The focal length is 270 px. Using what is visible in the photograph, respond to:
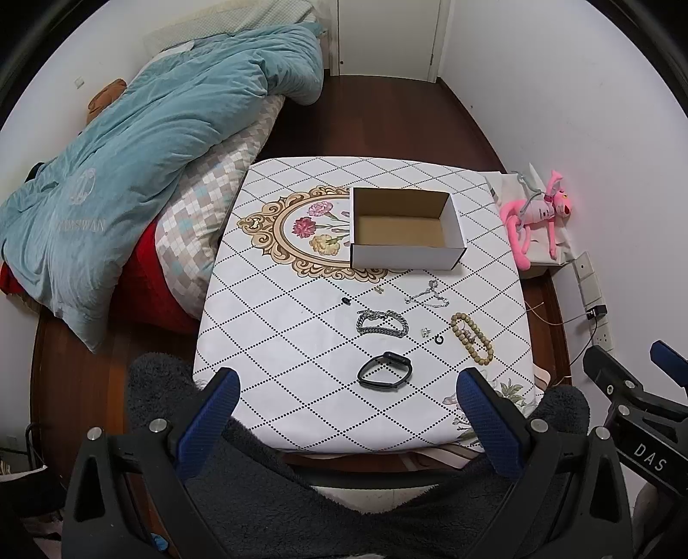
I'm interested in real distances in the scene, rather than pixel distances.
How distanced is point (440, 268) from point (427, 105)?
1.779 meters

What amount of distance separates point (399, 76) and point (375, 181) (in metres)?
2.117

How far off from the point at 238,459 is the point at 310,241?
14.56 inches

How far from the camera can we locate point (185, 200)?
0.460 metres

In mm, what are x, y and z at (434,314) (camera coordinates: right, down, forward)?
(141, 35, 408)

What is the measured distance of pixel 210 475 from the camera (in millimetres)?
241

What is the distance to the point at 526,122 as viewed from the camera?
2.679ft

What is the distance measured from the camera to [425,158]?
1241mm

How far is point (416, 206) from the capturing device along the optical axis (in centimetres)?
45.9

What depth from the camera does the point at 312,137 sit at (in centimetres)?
130.2

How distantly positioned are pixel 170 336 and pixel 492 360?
3.281 ft

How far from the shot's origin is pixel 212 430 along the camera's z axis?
0.263ft

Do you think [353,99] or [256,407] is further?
[353,99]

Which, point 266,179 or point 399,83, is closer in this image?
point 266,179

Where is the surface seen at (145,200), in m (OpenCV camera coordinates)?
(-0.394, -0.181, 0.382)

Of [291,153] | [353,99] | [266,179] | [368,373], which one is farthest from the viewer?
[353,99]

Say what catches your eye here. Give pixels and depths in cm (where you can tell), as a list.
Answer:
- pink plush toy (537,214): 75.3 cm
- open white cardboard box (406,254): 39.7 cm
- teal quilt (142,150): 35.0 cm
- black band (384,370)
- table (280,344): 38.8 cm
- thin silver chain (426,295)

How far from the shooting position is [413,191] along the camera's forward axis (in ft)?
1.393
